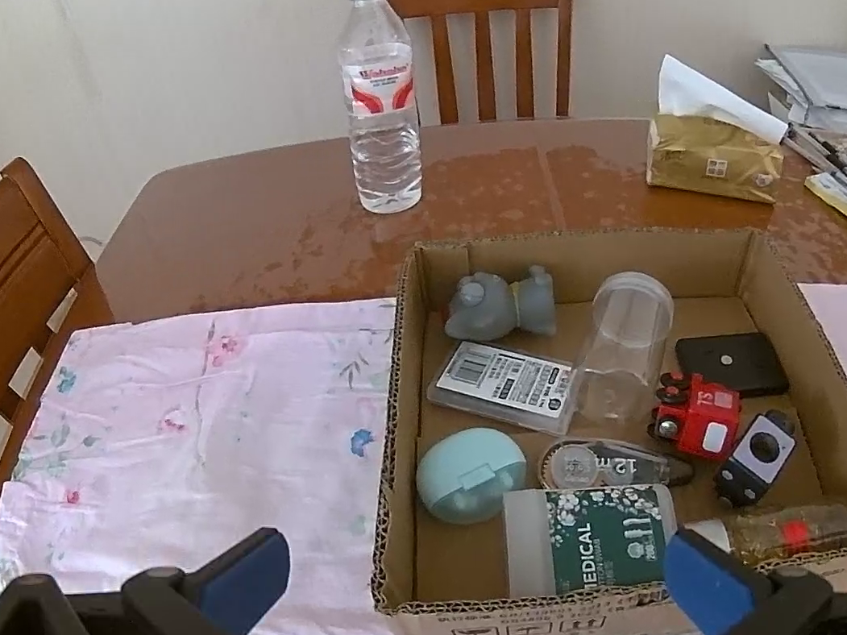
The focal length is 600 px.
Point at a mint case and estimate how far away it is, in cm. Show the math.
Pixel: (471, 475)
Opposite edges: (421, 501), (522, 451)
Size in pixels = √((522 - 421)² + (501 - 451)²) = 113 px
Real size ≈ 6.0 cm
Distance from the camera = focal length · real size / size in pixels = 600 · 6.0 / 113 = 31.9 cm
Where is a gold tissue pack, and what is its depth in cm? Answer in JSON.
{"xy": [714, 161], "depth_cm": 50.3}
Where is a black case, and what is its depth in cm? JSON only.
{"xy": [731, 363], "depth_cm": 36.9}
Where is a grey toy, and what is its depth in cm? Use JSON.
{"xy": [500, 307], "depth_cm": 37.0}
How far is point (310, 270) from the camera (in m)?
0.493
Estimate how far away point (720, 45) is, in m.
1.120
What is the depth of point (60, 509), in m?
0.347
